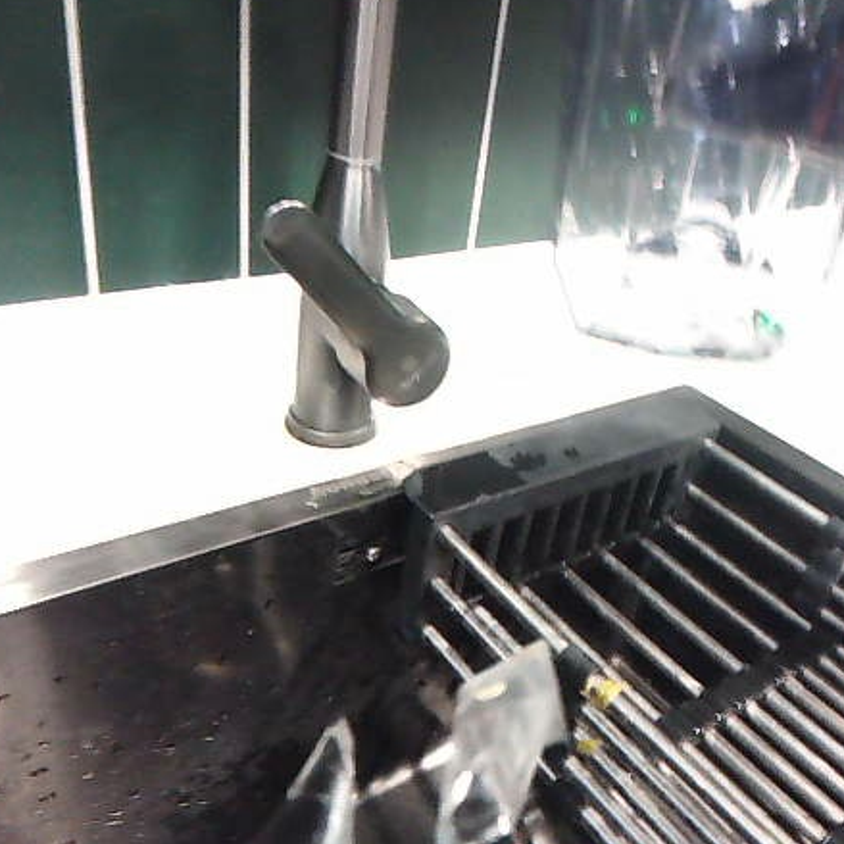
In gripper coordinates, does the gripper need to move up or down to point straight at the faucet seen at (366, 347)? down
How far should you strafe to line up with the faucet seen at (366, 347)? 4.2 centimeters left
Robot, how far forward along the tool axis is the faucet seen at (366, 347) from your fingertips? 26.5 centimeters
